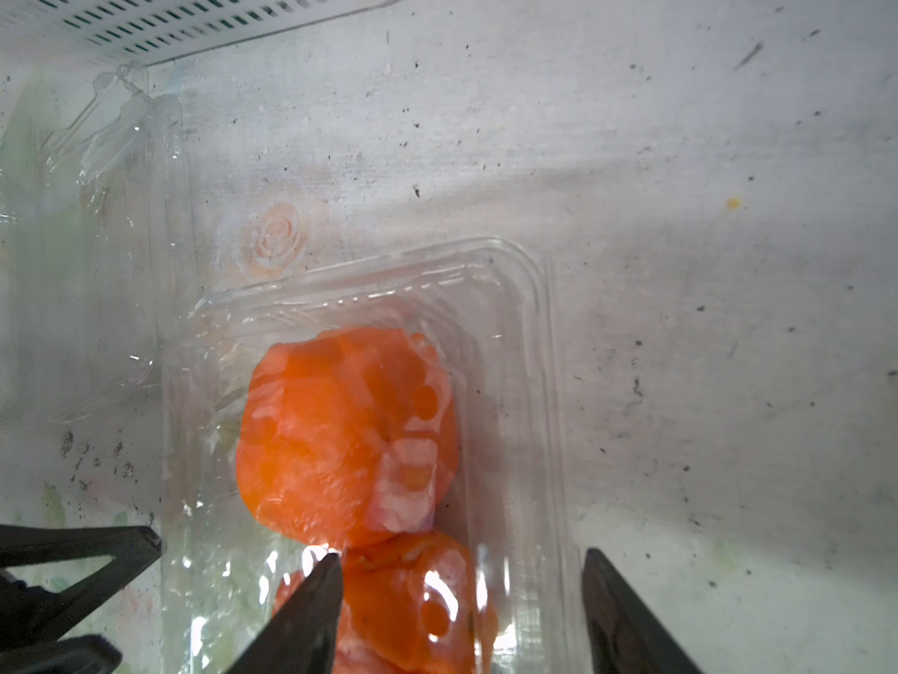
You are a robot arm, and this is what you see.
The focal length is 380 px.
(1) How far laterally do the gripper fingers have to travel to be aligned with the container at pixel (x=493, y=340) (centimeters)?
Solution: For the container at pixel (x=493, y=340): 1.3 cm right.
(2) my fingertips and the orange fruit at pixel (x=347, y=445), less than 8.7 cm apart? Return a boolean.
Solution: True
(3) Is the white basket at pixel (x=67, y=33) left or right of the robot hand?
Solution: Should be left.
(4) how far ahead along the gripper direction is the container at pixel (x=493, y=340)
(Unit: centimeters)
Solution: About 8.5 cm.
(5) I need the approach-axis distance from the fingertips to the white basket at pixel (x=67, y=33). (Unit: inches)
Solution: The white basket at pixel (x=67, y=33): 8.8 in.
